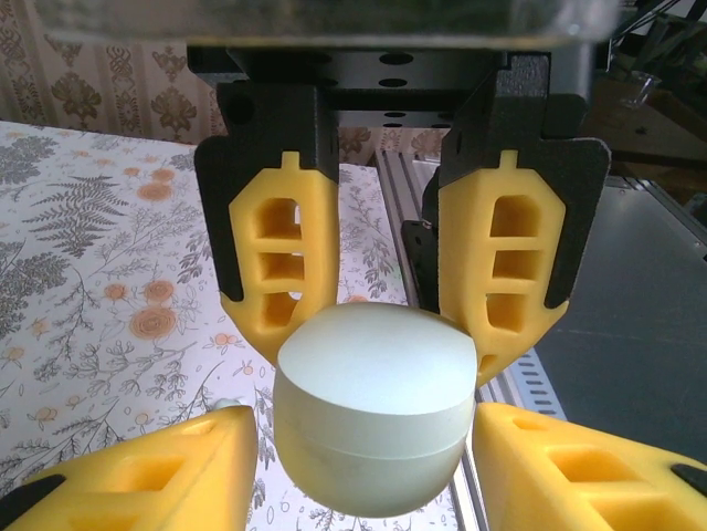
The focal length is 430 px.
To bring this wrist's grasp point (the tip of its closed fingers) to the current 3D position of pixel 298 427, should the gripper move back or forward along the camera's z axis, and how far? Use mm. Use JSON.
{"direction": "back", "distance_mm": 19}

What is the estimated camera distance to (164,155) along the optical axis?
2.002ft

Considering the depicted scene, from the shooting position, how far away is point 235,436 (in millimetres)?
79

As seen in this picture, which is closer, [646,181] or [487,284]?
[487,284]

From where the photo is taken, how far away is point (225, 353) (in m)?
0.387

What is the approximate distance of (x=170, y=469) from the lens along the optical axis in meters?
0.072

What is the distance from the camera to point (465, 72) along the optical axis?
89 millimetres

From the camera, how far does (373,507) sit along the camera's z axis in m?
0.074

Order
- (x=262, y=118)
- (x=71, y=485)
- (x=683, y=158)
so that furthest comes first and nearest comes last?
(x=683, y=158)
(x=262, y=118)
(x=71, y=485)

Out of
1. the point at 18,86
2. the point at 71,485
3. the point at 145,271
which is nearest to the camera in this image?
the point at 71,485

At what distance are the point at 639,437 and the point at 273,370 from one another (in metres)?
0.351

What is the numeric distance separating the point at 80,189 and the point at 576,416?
60.6cm

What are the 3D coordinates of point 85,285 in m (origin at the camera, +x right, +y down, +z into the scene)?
(-0.263, 0.019, 0.413)

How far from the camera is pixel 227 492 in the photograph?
7.4 centimetres

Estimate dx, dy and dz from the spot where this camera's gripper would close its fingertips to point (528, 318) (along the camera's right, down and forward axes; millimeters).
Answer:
(39, -22, 8)

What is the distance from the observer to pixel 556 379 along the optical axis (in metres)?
0.440

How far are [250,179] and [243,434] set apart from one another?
51 mm

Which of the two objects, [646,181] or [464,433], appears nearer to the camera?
[464,433]

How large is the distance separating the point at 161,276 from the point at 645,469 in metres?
0.451

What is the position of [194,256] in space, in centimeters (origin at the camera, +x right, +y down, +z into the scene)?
(-17.8, -1.1, 47.1)

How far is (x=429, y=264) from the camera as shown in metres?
0.514

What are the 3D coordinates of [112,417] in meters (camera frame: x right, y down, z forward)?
(-0.187, 0.115, 0.326)

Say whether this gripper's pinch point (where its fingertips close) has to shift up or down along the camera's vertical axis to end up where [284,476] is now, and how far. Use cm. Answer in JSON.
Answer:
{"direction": "down", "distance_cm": 12.2}

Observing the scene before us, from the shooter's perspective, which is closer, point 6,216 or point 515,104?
point 515,104

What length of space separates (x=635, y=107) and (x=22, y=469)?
5.512 feet

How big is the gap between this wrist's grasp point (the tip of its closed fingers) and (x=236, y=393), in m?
0.295
